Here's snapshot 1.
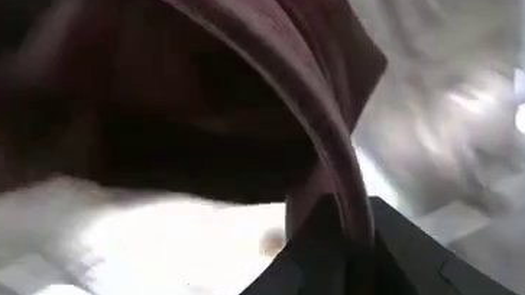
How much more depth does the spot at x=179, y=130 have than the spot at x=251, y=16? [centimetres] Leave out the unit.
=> 6.6
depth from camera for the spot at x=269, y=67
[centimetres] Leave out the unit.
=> 7.8
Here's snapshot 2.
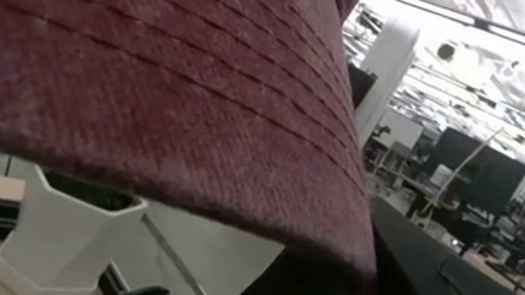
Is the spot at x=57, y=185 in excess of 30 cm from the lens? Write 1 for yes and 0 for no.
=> 1
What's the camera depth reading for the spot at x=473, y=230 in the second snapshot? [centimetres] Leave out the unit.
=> 323.4
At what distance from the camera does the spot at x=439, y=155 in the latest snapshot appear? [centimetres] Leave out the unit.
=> 354.0
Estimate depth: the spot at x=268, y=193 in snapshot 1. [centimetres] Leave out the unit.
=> 14.3
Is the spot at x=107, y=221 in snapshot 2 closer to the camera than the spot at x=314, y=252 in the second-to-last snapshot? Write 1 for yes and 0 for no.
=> 0
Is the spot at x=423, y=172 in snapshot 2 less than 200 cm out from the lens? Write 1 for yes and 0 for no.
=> 0
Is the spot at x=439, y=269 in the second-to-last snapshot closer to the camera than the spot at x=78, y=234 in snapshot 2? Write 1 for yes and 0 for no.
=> 1
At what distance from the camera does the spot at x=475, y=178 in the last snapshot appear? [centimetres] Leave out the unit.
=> 333.8
